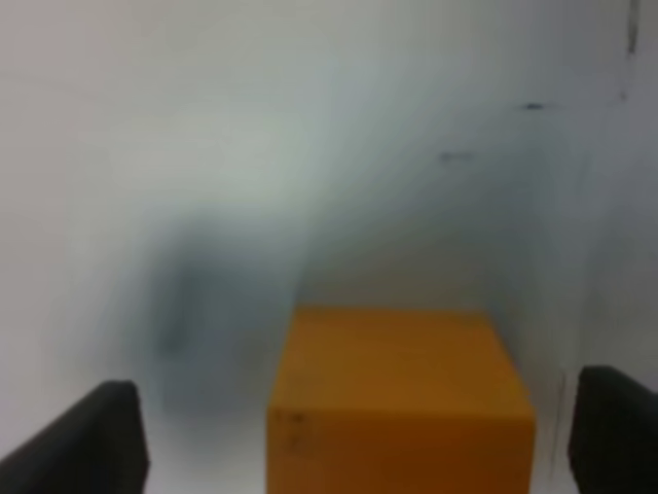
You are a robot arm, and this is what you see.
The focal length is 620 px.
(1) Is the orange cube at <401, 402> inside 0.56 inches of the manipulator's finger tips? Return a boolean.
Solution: false
